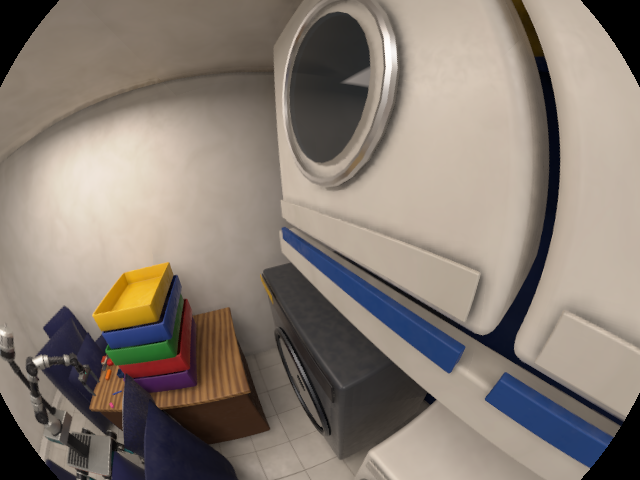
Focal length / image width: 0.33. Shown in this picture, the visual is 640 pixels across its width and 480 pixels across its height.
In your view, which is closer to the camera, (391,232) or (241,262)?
(391,232)

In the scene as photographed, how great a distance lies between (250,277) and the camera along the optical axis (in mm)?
2057

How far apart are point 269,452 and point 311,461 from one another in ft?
1.205

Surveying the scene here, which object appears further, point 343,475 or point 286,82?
point 343,475

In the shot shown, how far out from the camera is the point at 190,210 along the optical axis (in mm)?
1628

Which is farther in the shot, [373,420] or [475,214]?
[373,420]

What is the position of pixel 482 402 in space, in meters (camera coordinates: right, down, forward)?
(0.357, 0.357, 0.272)

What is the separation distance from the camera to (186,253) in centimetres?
169.9

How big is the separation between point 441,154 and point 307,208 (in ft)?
2.125

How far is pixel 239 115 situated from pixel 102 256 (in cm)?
187.5

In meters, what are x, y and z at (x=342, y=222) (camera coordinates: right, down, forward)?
(0.071, -0.055, 0.672)

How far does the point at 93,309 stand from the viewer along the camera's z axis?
1259 millimetres

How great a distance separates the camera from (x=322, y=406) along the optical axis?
3.033 feet

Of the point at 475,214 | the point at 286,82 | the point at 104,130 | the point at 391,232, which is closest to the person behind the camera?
the point at 475,214

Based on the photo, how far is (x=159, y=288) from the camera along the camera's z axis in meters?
1.064

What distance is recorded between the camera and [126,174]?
1.247 m

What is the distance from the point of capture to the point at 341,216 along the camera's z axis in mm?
719

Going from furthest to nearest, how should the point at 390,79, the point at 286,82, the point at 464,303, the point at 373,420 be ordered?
the point at 373,420 > the point at 286,82 > the point at 390,79 > the point at 464,303

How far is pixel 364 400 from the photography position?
728 millimetres

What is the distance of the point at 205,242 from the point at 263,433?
186.3cm

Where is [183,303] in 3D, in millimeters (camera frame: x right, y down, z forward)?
(-1203, 560, 1560)

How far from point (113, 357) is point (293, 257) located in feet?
4.589

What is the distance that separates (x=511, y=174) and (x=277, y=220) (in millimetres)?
1945
